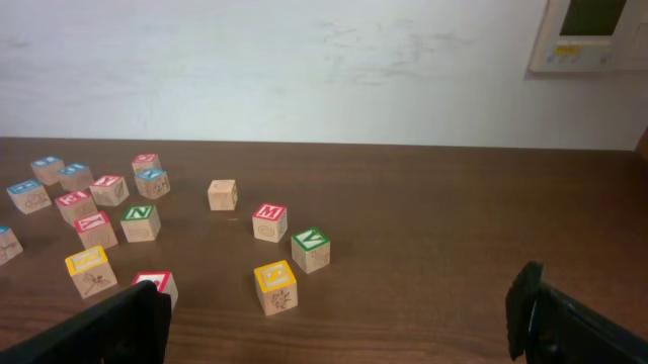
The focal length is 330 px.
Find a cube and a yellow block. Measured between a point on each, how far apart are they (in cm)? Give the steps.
Cube: pixel (140, 220), depth ~ 36.7 cm
Yellow block: pixel (86, 259), depth ~ 30.9 cm
Gap across the image ~ 3.5 cm
Depth gap = 36.7 - 30.9 = 5.8 cm
Straight-line distance = sqrt(gap across the image**2 + depth gap**2) = sqrt(3.5**2 + 5.8**2) = 6.8 cm
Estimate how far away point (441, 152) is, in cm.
60.1
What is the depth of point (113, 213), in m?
0.423
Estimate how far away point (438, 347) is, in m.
0.267
